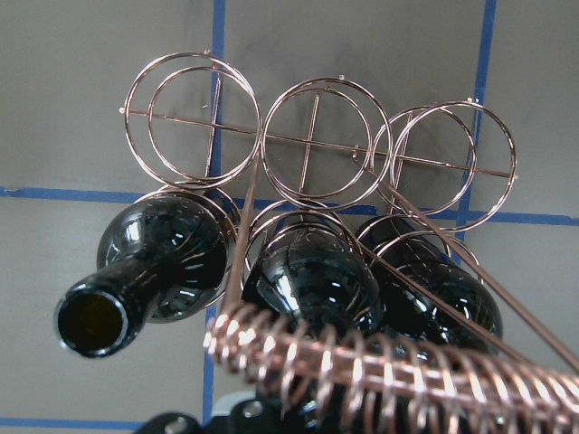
Now determine: point <286, 345> or point <555, 39>, which is farther from the camera?
[A] point <286, 345> [B] point <555, 39>
B
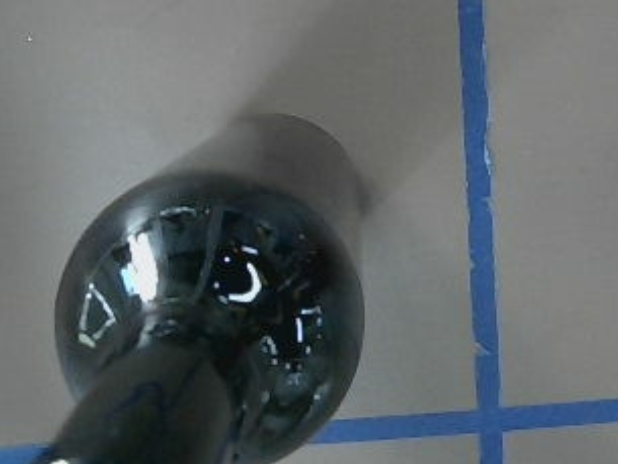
Now determine: point <311, 379> or point <232, 49>, which is farther from the camera?
[A] point <232, 49> [B] point <311, 379>
A
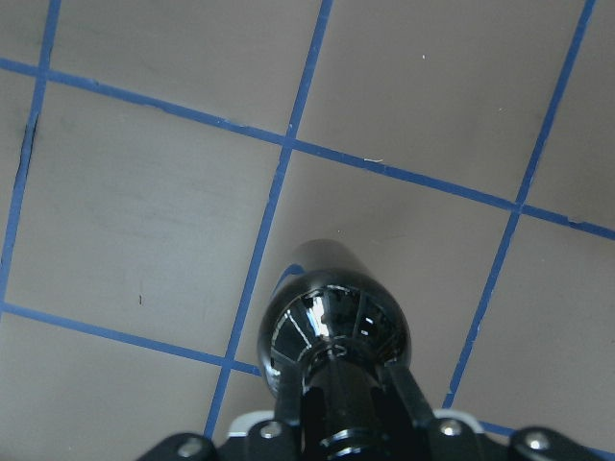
Now determine: point <552, 425> or point <296, 306>, which is farther from the camera?
[A] point <552, 425> [B] point <296, 306>
A
